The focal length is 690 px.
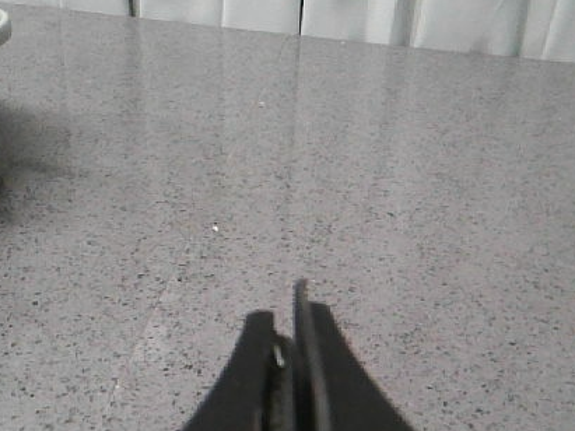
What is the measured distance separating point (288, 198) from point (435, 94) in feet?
0.797

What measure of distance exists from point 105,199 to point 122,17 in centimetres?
39.8

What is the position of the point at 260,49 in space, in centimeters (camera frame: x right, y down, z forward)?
(-2.8, -17.6, 72.3)

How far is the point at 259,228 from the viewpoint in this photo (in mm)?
437

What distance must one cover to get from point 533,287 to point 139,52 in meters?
0.460

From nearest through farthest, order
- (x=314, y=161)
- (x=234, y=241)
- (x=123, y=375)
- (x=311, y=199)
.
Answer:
(x=123, y=375), (x=234, y=241), (x=311, y=199), (x=314, y=161)

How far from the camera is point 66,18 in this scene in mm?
765

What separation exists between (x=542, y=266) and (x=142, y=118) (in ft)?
1.074

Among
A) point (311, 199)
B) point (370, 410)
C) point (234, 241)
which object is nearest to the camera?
point (370, 410)

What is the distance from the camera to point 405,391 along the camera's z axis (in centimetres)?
33.2

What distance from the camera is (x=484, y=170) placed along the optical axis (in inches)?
20.61

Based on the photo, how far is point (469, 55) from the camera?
0.747m

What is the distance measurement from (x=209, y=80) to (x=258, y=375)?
1.878 ft

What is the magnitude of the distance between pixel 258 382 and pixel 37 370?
269 mm

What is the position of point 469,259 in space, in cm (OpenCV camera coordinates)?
(11.0, 2.6, 42.4)

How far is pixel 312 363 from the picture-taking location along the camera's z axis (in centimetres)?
9.4

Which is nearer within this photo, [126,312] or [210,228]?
[126,312]

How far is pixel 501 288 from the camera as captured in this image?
402mm

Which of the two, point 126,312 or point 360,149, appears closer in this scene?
point 126,312

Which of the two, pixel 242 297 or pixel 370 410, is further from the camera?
pixel 242 297

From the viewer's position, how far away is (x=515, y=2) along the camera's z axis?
0.716 m

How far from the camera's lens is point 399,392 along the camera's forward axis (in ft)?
1.087

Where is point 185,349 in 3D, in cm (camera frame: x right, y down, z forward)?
(-5.0, 6.6, 34.5)
